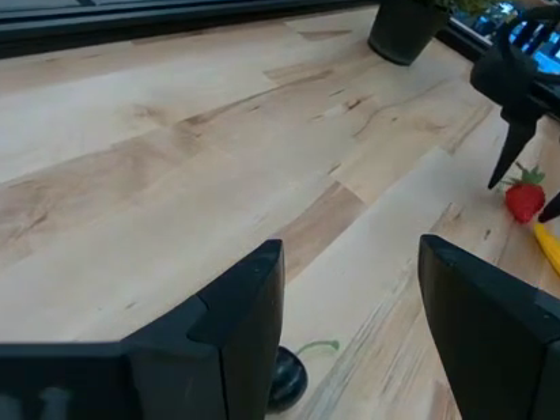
How far away from the fingertips is the red strawberry in inches? Leave out the unit.
Answer: 13.1
